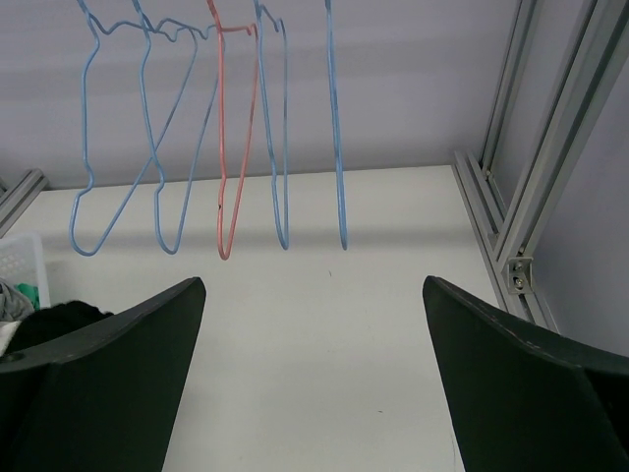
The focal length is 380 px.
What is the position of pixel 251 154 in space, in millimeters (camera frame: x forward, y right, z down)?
(876, -147, -197)

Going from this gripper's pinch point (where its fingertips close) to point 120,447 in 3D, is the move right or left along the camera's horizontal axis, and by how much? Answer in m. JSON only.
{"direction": "left", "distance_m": 0.044}

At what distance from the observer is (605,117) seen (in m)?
0.451

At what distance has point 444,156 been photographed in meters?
0.855

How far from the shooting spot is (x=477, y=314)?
10.4cm

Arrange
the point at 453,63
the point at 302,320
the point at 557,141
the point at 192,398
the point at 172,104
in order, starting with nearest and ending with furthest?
1. the point at 557,141
2. the point at 192,398
3. the point at 302,320
4. the point at 453,63
5. the point at 172,104

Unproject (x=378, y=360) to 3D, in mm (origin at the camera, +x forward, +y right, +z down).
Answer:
(554, 91, 173)

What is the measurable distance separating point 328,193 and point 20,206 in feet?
2.375

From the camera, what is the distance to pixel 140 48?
0.712 m

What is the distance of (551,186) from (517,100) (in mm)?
320

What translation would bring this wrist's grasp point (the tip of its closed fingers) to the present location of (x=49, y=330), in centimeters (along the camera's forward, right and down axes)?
(17.1, -22.3, 5.8)

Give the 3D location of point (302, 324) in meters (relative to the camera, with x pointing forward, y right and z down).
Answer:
(0.608, -0.021, 0.133)

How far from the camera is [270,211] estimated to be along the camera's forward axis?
0.797 meters

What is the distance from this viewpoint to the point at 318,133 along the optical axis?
2.716 ft

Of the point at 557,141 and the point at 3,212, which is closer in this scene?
the point at 557,141

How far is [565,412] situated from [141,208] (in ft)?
2.960

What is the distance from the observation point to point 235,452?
1.605ft

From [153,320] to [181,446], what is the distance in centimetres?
48.5

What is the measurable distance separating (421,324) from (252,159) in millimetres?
534

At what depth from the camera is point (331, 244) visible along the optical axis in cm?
71.9

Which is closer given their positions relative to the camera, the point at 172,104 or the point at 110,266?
the point at 110,266

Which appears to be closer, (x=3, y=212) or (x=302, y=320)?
(x=302, y=320)

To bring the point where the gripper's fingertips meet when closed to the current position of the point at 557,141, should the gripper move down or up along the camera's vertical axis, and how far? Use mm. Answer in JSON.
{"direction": "up", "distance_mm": 127}

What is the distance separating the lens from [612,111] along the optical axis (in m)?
0.440

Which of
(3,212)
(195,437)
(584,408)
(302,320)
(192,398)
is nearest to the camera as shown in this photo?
(584,408)

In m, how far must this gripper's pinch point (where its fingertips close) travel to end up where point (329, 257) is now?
0.548

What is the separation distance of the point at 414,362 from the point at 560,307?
23.4 cm
